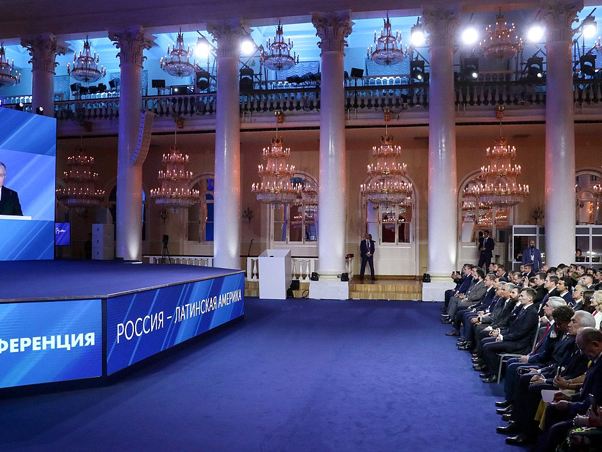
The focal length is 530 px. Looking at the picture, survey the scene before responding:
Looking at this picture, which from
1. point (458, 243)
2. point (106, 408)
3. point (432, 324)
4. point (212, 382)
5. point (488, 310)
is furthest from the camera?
point (458, 243)

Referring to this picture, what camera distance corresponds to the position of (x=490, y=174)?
1238 cm

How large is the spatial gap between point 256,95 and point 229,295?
748 cm

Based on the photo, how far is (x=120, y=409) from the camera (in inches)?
177

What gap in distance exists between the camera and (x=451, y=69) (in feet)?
40.6

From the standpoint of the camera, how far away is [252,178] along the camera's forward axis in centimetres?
1777

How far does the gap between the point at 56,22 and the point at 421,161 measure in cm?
1137

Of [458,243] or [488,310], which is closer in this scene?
[488,310]

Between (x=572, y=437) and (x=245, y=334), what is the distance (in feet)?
18.7

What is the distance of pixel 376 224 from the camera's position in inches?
672

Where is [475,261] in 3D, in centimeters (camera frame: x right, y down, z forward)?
(550, 113, 1663)

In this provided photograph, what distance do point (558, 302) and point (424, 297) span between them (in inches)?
322

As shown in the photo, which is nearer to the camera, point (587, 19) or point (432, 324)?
point (432, 324)

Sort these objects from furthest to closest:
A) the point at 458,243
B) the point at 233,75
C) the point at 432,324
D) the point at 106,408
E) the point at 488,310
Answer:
the point at 458,243 → the point at 233,75 → the point at 432,324 → the point at 488,310 → the point at 106,408

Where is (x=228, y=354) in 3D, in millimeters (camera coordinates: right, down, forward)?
(-908, 1621, 6609)

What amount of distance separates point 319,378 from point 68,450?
2.63 meters

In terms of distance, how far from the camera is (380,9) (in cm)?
1264

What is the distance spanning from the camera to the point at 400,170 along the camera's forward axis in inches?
494

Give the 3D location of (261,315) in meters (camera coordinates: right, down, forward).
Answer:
(-0.75, 1.70, 9.95)

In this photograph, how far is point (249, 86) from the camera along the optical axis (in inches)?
596

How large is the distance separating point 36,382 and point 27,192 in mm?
6937

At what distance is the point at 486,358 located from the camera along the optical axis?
221 inches

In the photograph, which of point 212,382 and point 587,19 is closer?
point 212,382
